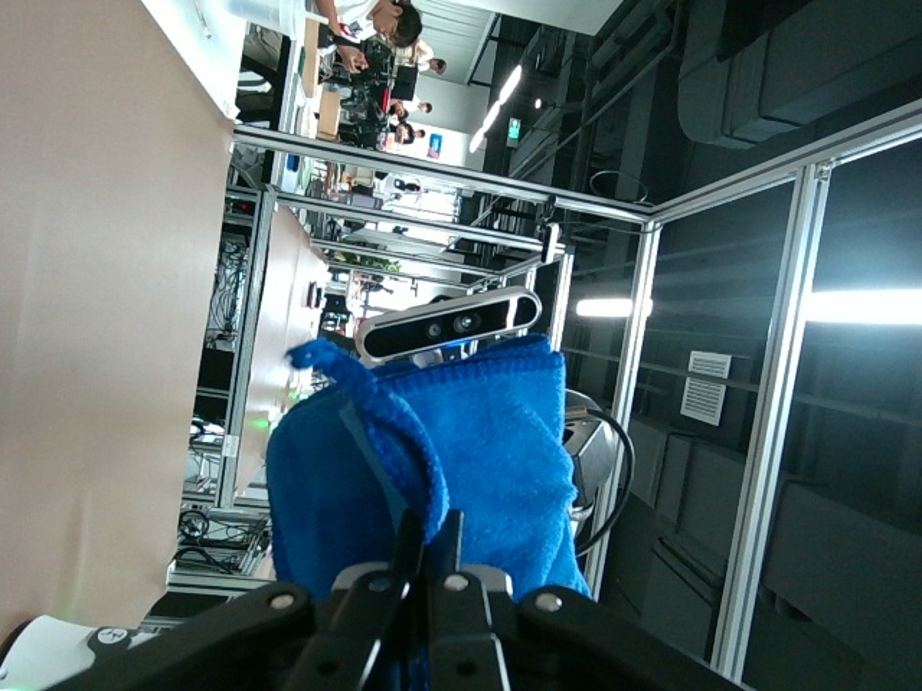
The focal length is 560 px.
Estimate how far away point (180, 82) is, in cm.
103.5
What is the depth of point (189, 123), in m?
1.106
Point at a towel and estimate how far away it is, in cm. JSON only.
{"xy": [463, 435], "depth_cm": 17.3}
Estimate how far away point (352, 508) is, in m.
0.166
